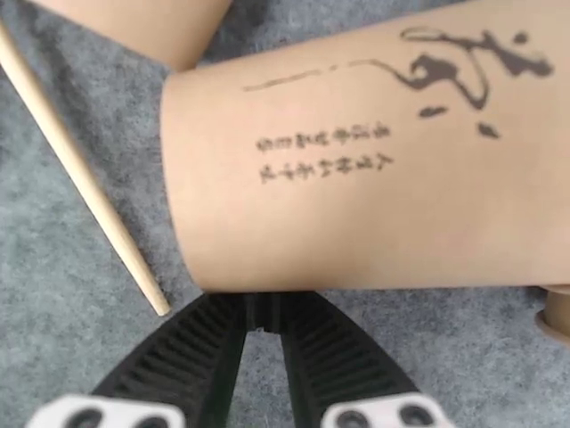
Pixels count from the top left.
the depth at the printed paper cup located at (374, 161)? Answer: The camera is 2.9 inches from the printed paper cup located at (374, 161).
Point (426, 384) is how far from the camera? Answer: Looks like 5.8 inches.
What's the depth of point (183, 322) in this frame? Answer: Its depth is about 3.9 inches.
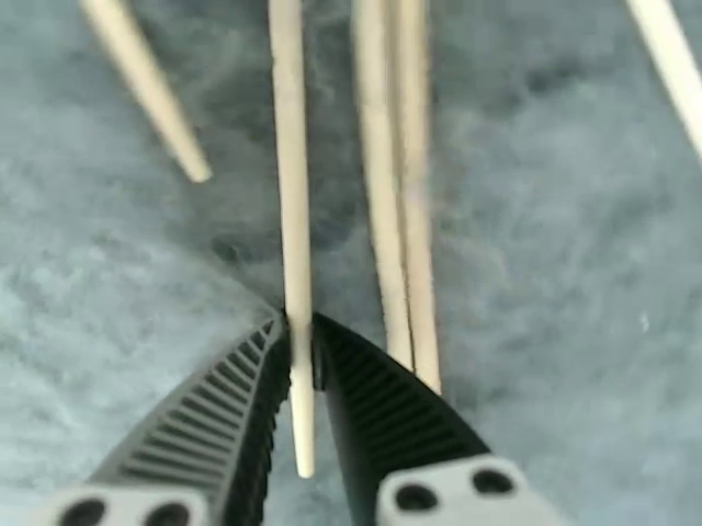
the depth at point (223, 309)? Answer: The camera is 5.1 inches from point (223, 309).
Point (494, 261) is how far from the camera? Answer: Looks like 4.9 inches.
What's the depth of the single chopstick located at (287, 164) in this frame? Answer: Its depth is about 4.3 inches.
